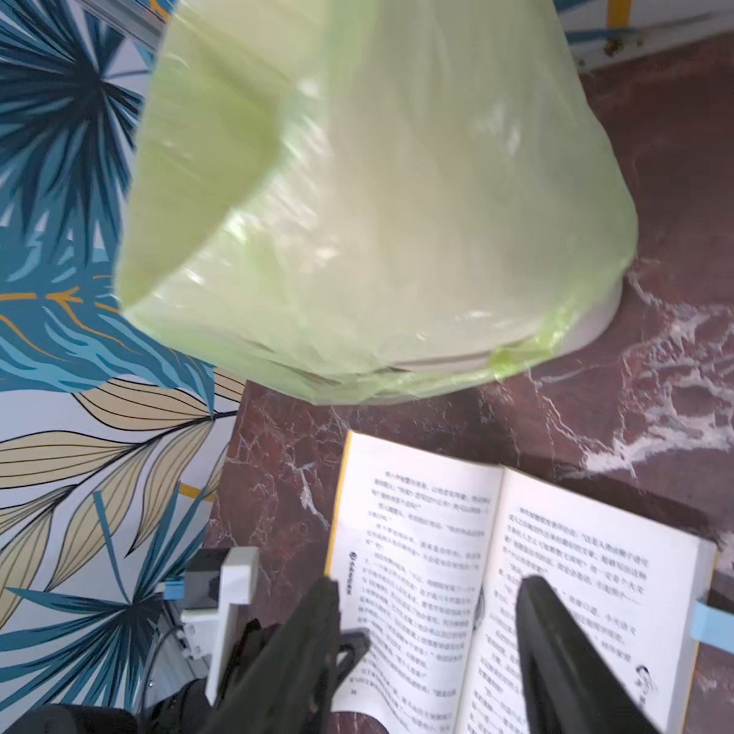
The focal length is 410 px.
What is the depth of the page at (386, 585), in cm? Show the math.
Actual size ≈ 12.6 cm
Edges: (327, 575), (477, 601)
Apparent size = sqrt((477 - 327)^2 + (601 - 575)^2) = 152 px
Distance from the camera = focal length * actual size / apparent size = 410 * 12.6 / 152 = 34.0 cm
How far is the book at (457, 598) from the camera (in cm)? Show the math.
Actual size ≈ 26.5 cm
Edges: (326, 574), (697, 644)
Apparent size = sqrt((697 - 326)^2 + (644 - 574)^2) = 378 px
Distance from the camera = focal length * actual size / apparent size = 410 * 26.5 / 378 = 28.7 cm
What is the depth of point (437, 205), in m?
0.132
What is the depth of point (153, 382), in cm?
61.9
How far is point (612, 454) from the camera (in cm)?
29.5
